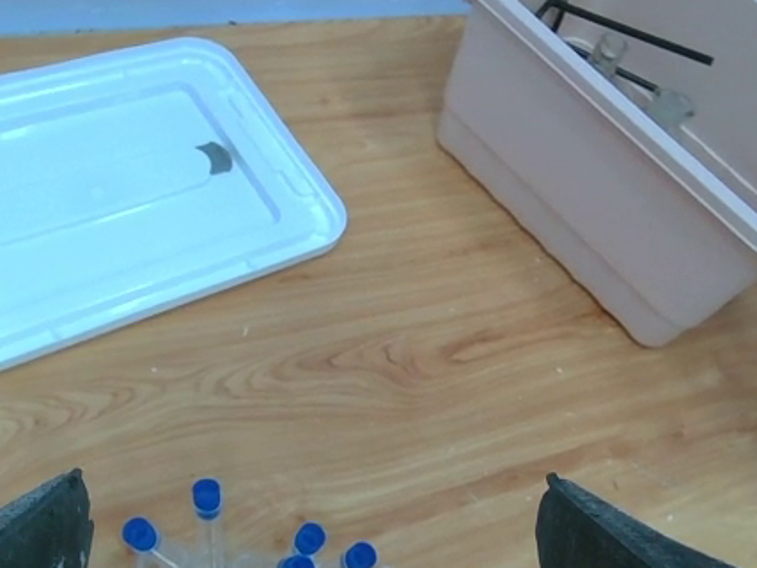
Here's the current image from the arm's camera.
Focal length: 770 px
Q1. Move the blue cap seen at (206,489), not the camera: which way, horizontally, gets it centred in the image?
A1. right

Q2. On which side of the lid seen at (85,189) do the gripper's jaws appear in the photo, left or right?
A2. right

Q3. To be at the lid, must the blue cap seen at (206,489) go farther from the camera or closer to it?
A3. farther

Q4. Up or down in the image: which way must the blue cap seen at (206,489) move to reach the lid?
A4. up

